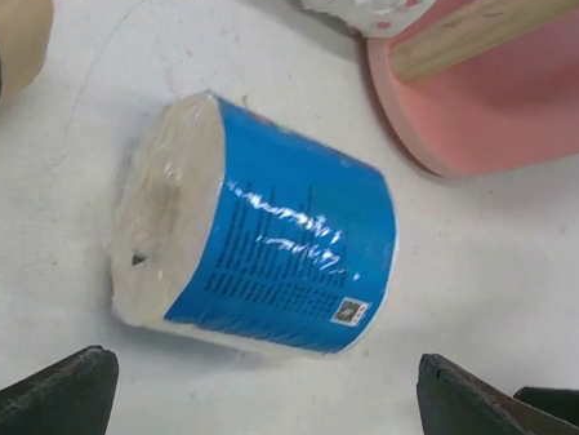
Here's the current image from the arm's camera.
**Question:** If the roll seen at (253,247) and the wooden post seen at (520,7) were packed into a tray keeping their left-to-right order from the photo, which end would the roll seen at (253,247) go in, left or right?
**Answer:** left

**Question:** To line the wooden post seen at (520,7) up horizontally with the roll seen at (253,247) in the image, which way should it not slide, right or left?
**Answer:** right

